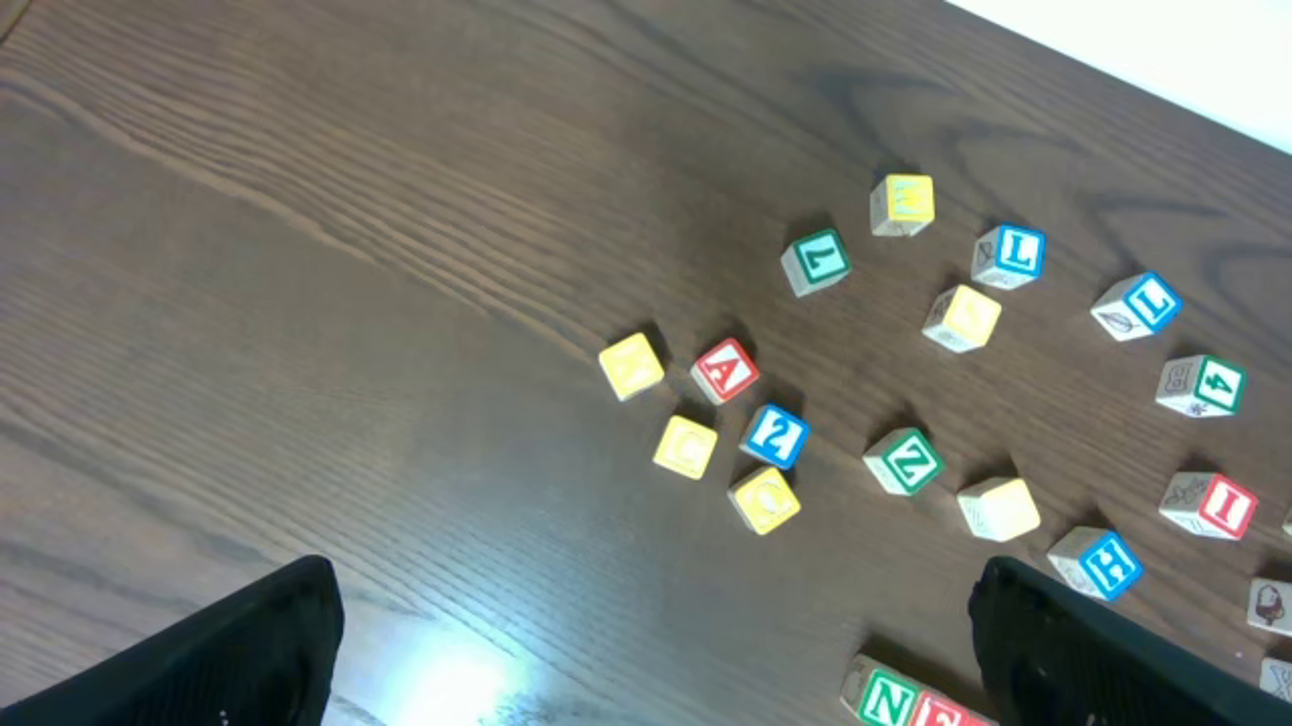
the green-edged cube at pixel 814,261 physical width: 3.8 cm
camera-to-yellow-faced cube at pixel 760,495 distance: 38.5 cm
grip width for the yellow-faced cube at pixel 760,495: 3.2 cm
